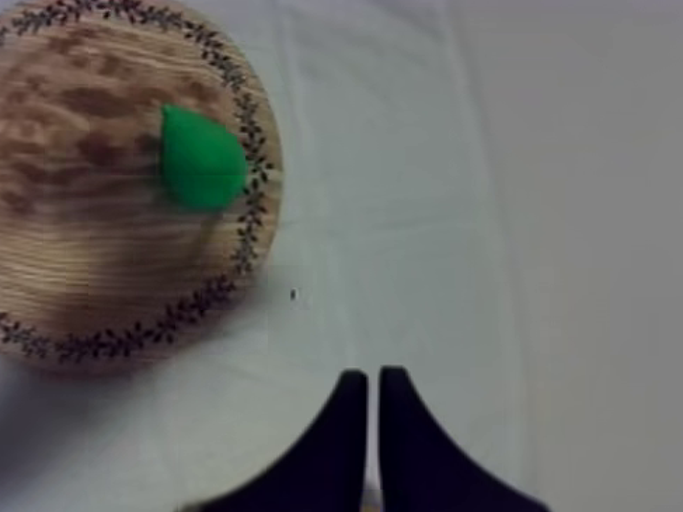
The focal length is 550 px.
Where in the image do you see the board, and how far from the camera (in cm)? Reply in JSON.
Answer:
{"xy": [48, 206], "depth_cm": 36.2}

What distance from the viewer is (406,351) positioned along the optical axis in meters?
0.49

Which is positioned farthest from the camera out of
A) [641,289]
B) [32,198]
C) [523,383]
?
[523,383]

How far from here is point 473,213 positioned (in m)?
0.54

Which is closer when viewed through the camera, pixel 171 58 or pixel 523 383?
pixel 171 58

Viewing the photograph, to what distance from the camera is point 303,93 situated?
1.513 feet

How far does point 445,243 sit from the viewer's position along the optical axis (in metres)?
0.52

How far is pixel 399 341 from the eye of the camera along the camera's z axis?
1.611 ft

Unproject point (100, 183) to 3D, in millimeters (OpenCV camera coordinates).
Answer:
(-182, -55, 380)

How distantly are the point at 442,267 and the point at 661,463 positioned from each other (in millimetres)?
296

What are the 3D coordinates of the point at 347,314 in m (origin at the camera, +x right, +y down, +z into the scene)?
(0.005, 0.051, 0.468)

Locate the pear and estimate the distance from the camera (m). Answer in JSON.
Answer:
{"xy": [202, 159], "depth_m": 0.366}

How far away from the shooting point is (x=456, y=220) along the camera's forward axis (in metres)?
0.53

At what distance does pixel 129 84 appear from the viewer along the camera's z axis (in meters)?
0.39

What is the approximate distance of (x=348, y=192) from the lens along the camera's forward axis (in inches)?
18.74

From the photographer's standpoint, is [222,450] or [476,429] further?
[476,429]

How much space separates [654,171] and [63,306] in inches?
19.49

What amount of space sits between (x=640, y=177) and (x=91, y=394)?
19.33 inches

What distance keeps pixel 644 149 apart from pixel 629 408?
0.820 feet
